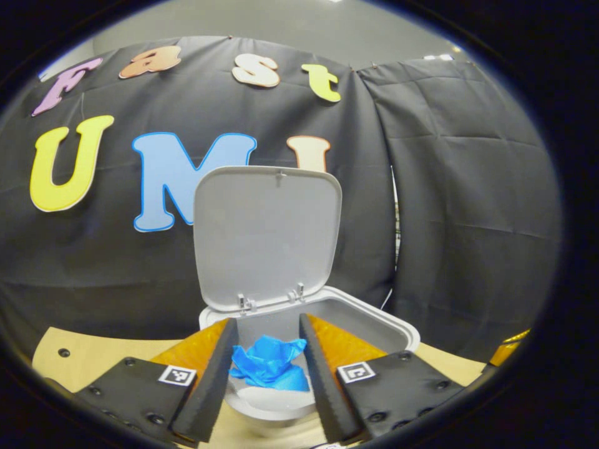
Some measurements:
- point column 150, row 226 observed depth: 48 cm
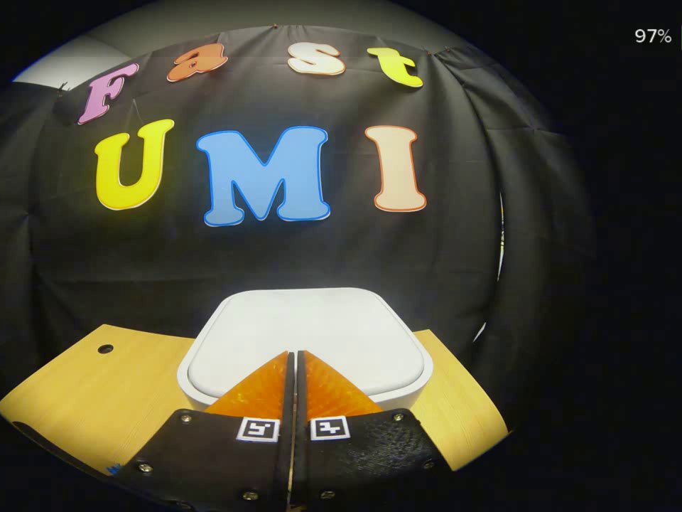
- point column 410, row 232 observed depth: 62 cm
